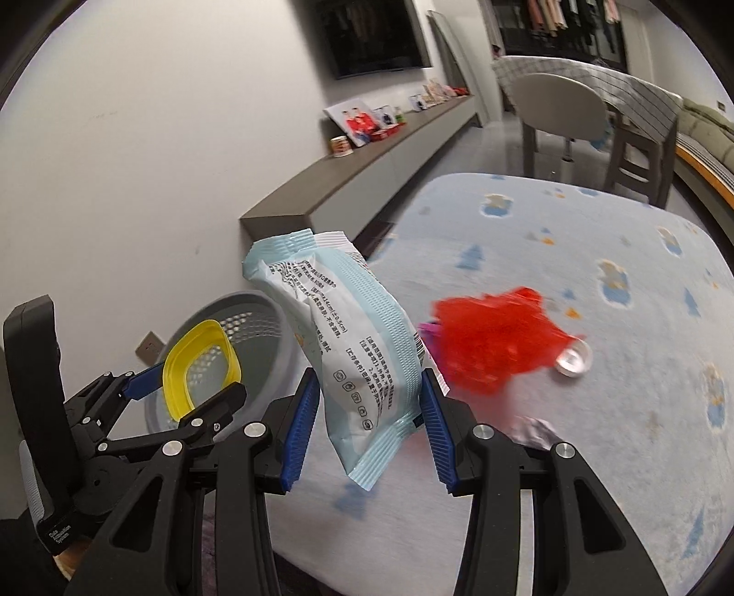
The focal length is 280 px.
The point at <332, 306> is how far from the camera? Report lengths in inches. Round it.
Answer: 4 in.
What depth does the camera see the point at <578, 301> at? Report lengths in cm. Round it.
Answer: I'd say 26 cm.
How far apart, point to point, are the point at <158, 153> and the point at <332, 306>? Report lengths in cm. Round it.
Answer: 86 cm or so.
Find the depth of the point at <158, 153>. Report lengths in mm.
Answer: The depth is 540 mm.
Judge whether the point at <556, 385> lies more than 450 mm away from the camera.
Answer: No.
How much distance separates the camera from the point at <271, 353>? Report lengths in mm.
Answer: 463 mm or so.
